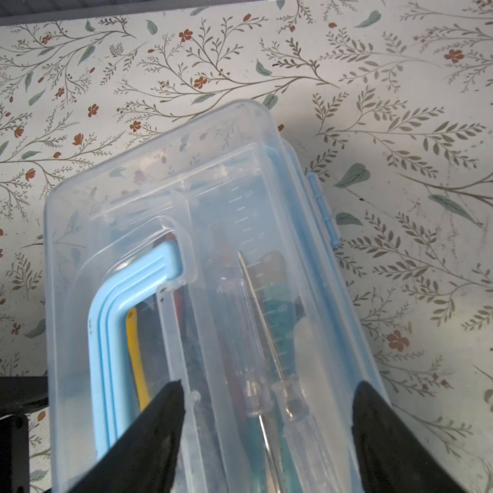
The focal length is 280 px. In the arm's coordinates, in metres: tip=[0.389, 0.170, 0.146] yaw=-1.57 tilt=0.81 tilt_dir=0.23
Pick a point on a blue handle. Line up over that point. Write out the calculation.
Blue handle: pixel (138, 279)
Going straight down, the gripper lands at: (303, 362)
Error right in the image ≈ -0.064 m
Error up in the image ≈ 0.043 m
Image right, in the arm's axes = (cos(yaw), sin(yaw)) = (cos(-1.57), sin(-1.57)) = (0.001, -1.000)
Image up, in the arm's axes = (-sin(yaw), cos(yaw)) = (1.000, 0.001)
Move = error right * image right + error up * image up = -0.064 * (0.001, -1.000) + 0.043 * (1.000, 0.001) = (0.043, 0.064) m
New position = tip + move = (0.389, 0.170) + (0.043, 0.064) = (0.432, 0.234) m
Distance to move = sqrt(0.043^2 + 0.064^2) = 0.077 m
Already lined up (within 0.02 m)? 0.077 >= 0.02, so no
